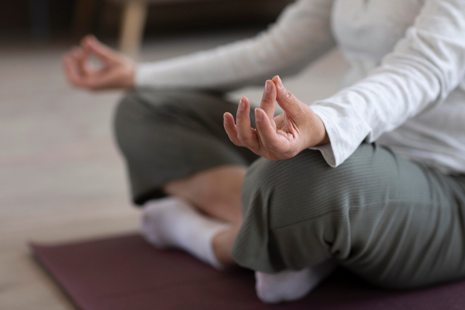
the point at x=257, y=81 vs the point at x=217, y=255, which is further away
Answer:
The point at x=257, y=81.
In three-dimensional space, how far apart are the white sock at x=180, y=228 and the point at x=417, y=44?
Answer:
0.55 m.
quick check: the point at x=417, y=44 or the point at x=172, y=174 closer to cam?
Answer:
The point at x=417, y=44.
